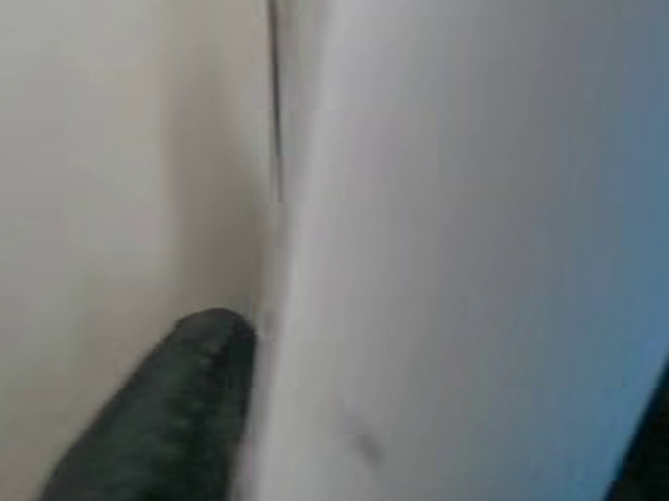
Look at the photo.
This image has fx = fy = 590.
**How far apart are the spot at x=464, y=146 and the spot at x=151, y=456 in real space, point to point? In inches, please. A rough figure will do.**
Roughly 2 in.

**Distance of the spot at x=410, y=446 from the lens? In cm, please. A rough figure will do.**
Maybe 6 cm.

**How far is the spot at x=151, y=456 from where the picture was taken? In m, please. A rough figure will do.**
It's roughly 0.06 m from the lens.

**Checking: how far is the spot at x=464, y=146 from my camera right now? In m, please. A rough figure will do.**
That's 0.05 m.

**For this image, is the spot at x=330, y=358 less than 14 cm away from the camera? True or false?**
True.

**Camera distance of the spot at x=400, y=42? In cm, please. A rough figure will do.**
The spot at x=400, y=42 sits about 5 cm away.

